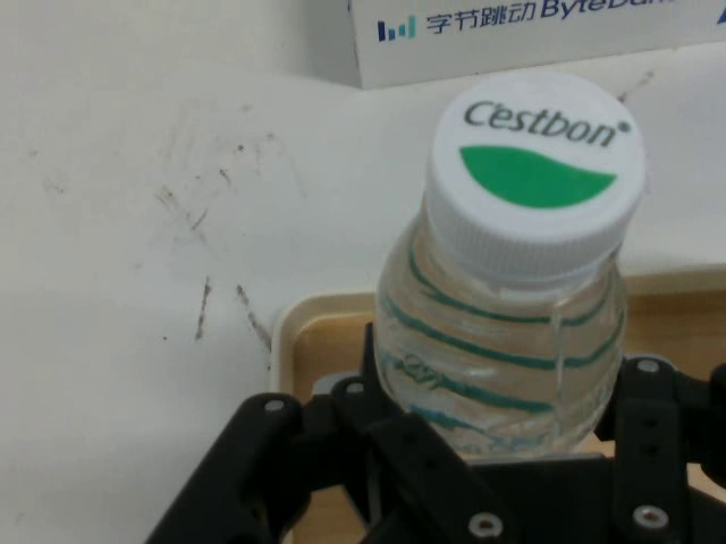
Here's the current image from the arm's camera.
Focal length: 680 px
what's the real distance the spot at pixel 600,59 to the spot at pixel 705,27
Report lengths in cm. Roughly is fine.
As the crow flies, the spot at pixel 600,59 to the spot at pixel 705,27 is 5 cm.
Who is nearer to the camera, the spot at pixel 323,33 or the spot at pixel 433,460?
Of the spot at pixel 323,33 and the spot at pixel 433,460, the lower depth value goes to the spot at pixel 433,460.
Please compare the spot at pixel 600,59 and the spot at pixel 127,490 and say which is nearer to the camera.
Weighing the spot at pixel 600,59 against the spot at pixel 127,490 for camera distance, the nearer is the spot at pixel 127,490.
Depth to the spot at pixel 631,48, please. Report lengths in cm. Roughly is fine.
The spot at pixel 631,48 sits 36 cm from the camera.
